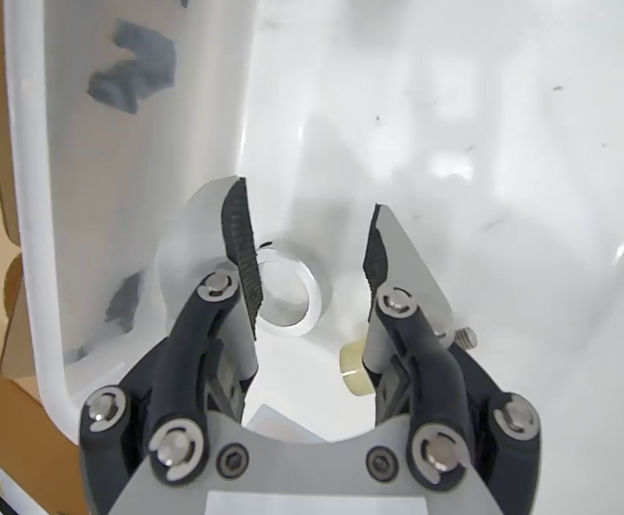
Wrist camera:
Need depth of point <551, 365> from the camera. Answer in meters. 0.155 meters
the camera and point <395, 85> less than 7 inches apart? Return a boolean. true
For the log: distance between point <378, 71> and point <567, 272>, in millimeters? 109 millimeters
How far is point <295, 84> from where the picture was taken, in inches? 5.9 inches
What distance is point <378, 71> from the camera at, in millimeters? 135 millimeters
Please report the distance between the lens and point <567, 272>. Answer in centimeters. 13.9 centimeters
